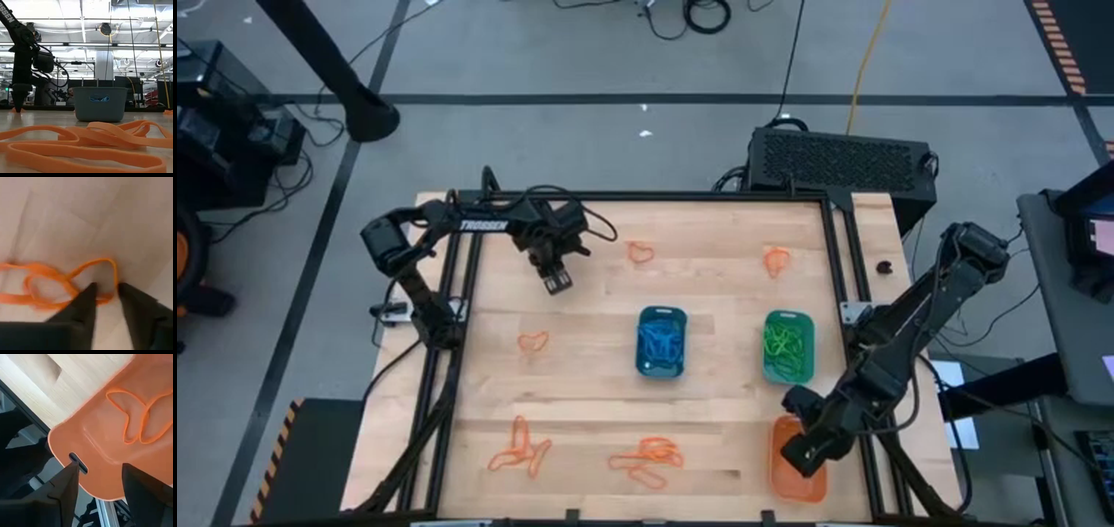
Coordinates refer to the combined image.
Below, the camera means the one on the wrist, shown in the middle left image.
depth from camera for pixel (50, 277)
Approx. 110 mm

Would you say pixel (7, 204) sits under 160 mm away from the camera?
Yes

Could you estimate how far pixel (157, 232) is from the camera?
Approx. 86 mm

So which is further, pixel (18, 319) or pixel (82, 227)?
Pixel (18, 319)

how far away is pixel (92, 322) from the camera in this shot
Approx. 77 mm

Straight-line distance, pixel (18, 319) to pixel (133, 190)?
Approx. 128 mm

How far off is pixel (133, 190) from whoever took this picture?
Approx. 81 mm

